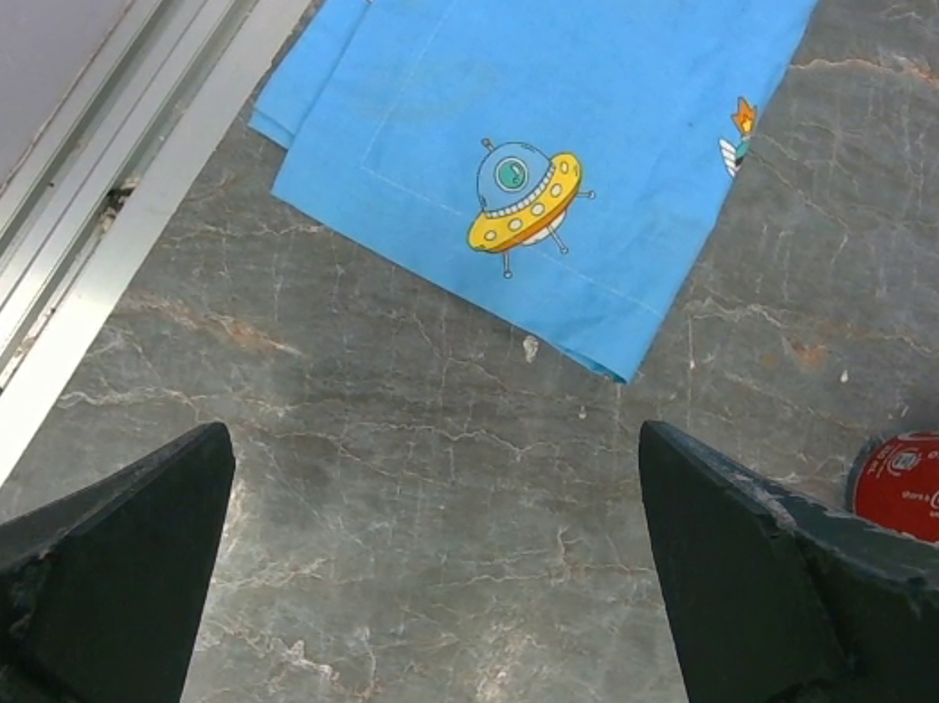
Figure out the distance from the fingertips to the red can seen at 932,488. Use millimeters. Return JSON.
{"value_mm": 222}
